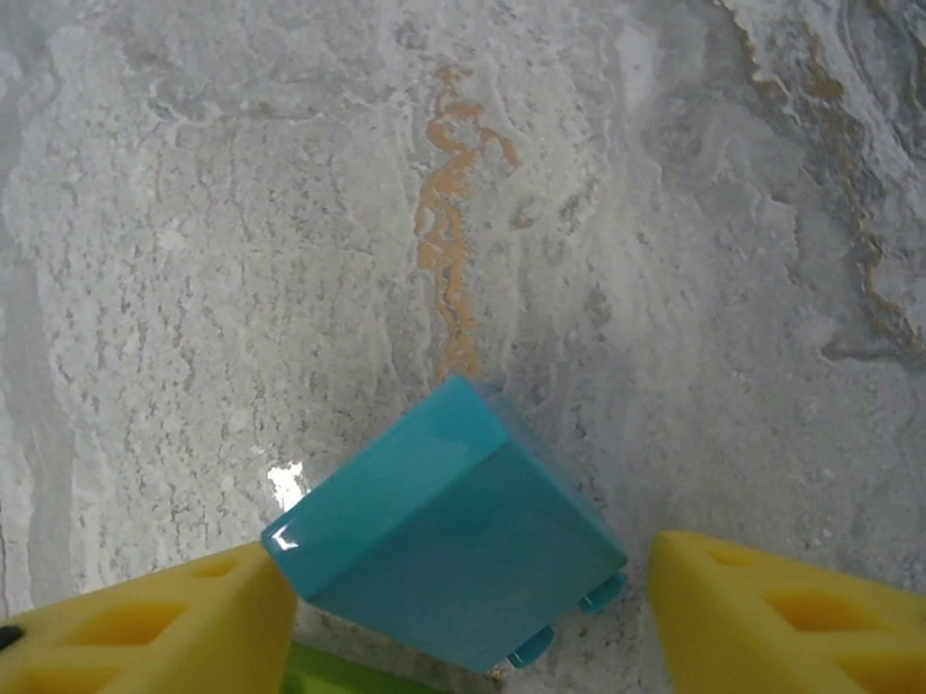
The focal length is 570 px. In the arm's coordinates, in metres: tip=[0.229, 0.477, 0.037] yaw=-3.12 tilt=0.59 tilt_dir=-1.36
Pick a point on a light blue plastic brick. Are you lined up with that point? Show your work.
Light blue plastic brick: pixel (449, 542)
Where the gripper would land: (471, 561)
Gap right in the image ≈ 0.001 m
Gap up in the image ≈ 0.008 m
Image right, in the arm's axes = (cos(yaw), sin(yaw)) = (cos(-3.12), sin(-3.12)) = (-1.000, -0.022)
Image up, in the arm's axes = (-sin(yaw), cos(yaw)) = (0.022, -1.000)
Move = gap right · image right + gap up · image up = 0.001 · (-1.000, -0.022) + 0.008 · (0.022, -1.000) = (-0.001, -0.008) m
New position = tip + move = (0.229, 0.477) + (-0.001, -0.008) = (0.228, 0.469) m
Distance to move = √((-0.001)² + (-0.008)²) = 0.008 m
Lined up (within 0.02 m)? 0.008 < 0.02, so yes
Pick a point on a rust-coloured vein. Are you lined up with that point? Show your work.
Rust-coloured vein: pixel (456, 217)
Where the gripper would land: (471, 561)
Gap right in the image ≈ -0.003 m
Gap up in the image ≈ 0.065 m
Image right, in the arm's axes = (cos(yaw), sin(yaw)) = (cos(-3.12), sin(-3.12)) = (-1.000, -0.022)
Image up, in the arm's axes = (-sin(yaw), cos(yaw)) = (0.022, -1.000)
Move = gap right · image right + gap up · image up = -0.003 · (-1.000, -0.022) + 0.065 · (0.022, -1.000) = (0.004, -0.065) m
New position = tip + move = (0.229, 0.477) + (0.004, -0.065) = (0.233, 0.412) m
Distance to move = √(0.004² + (-0.065)²) = 0.065 m
Lined up (within 0.02 m)? 0.065 ≥ 0.02, so no
